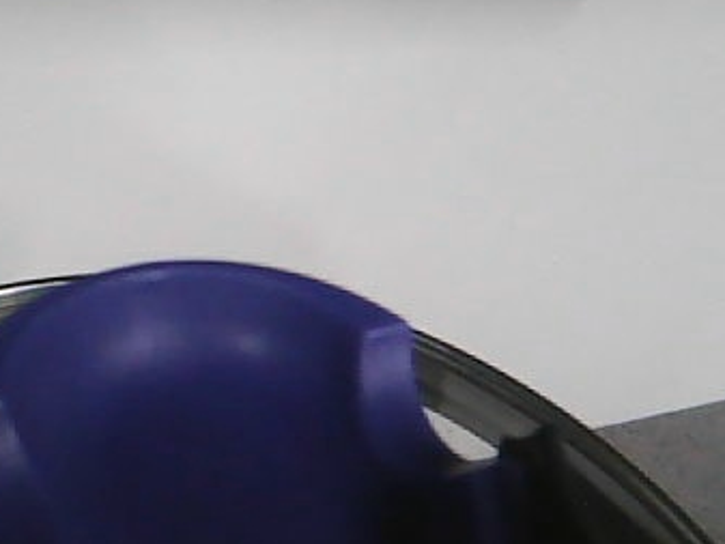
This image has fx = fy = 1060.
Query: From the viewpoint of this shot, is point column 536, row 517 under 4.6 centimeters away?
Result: No
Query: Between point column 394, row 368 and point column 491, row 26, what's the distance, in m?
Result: Approx. 0.291 meters
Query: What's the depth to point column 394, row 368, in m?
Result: Approx. 0.124 meters
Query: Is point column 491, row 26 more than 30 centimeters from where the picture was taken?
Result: Yes
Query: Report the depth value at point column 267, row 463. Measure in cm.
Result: Approx. 12.0 centimeters
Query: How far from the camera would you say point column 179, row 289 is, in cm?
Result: Approx. 12.7 centimeters
